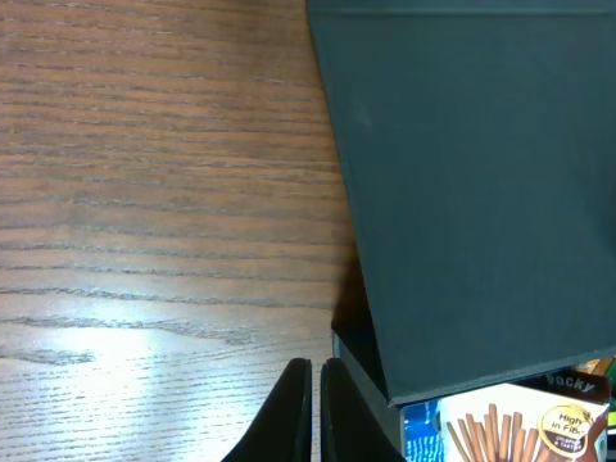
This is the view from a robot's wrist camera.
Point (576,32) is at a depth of 0.23 m.
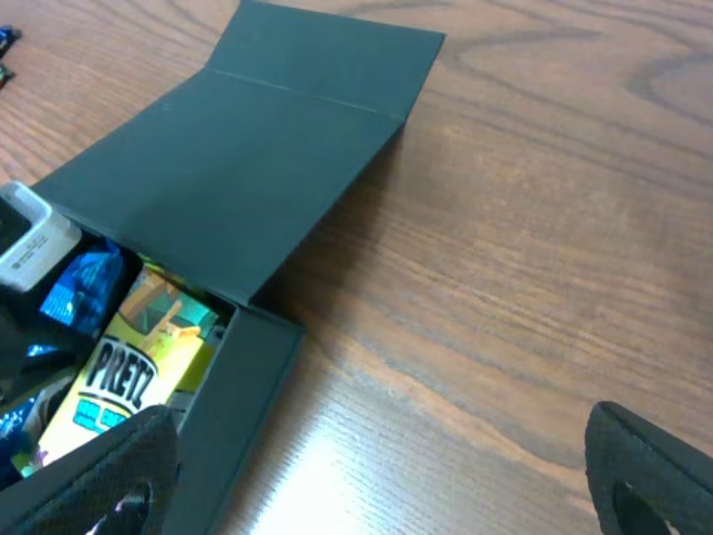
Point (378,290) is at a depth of 0.32 m.
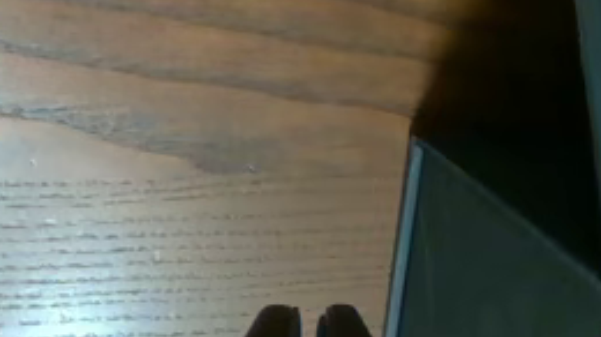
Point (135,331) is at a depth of 0.20 m.
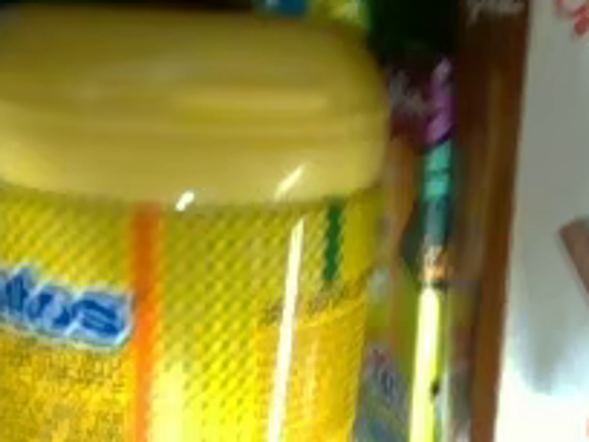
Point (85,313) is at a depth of 0.10 m.
